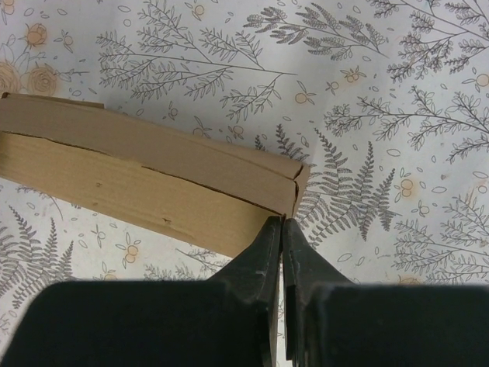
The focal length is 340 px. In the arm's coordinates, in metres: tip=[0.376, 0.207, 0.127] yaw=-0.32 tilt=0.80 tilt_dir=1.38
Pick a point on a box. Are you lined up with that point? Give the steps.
Box: at (146, 188)
Going straight down, the gripper lands at: (303, 194)
Offset right in the picture ≈ -0.080 m
Offset up in the picture ≈ 0.012 m
Picture right, in the arm's axes = (cos(yaw), sin(yaw)) = (cos(-0.32), sin(-0.32)) = (0.949, -0.315)
Picture up, in the arm's axes = (-sin(yaw), cos(yaw)) = (0.315, 0.949)
Move = offset right × picture right + offset up × picture up = -0.080 × (0.949, -0.315) + 0.012 × (0.315, 0.949) = (-0.072, 0.037) m
New position = tip + move = (0.376, 0.207) + (-0.072, 0.037) = (0.304, 0.244) m
Length of the move = √((-0.072)² + 0.037²) = 0.081 m
Lined up (within 0.02 m)? 0.081 ≥ 0.02, so no
